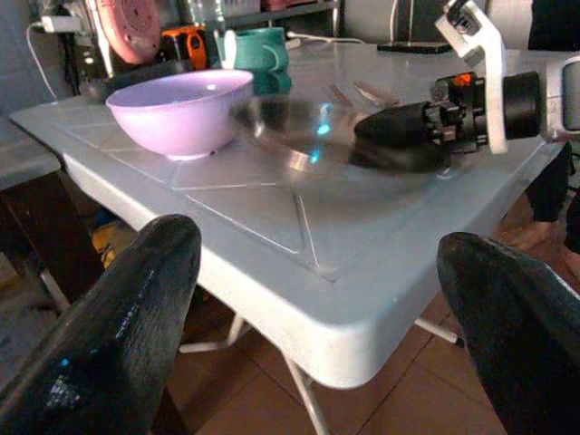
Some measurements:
Operator: Tell me which of the spot at column 68, row 25 and the spot at column 212, row 288 is more distant from the lens. Answer in JSON.
Robot: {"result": "spot at column 68, row 25"}
Operator: Depth reading at the spot at column 69, row 55 (millimetres)? Answer in JSON.
Robot: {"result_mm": 815}
Operator: camera to the spot at column 241, row 274 longer than camera to the spot at column 259, row 207? Answer in JSON.
Robot: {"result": false}
Operator: Estimate the real-world distance between the spot at column 212, row 288 and the spot at column 68, row 25. [millimetres] Answer in JSON.
Robot: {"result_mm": 748}
Operator: Does the spot at column 138, row 109 sit beyond the 200 mm mark from the camera? Answer in JSON.
Robot: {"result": true}
Operator: From the camera, how far is the spot at column 343, row 139 (millimetres)? Answer in JSON.
Robot: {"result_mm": 311}
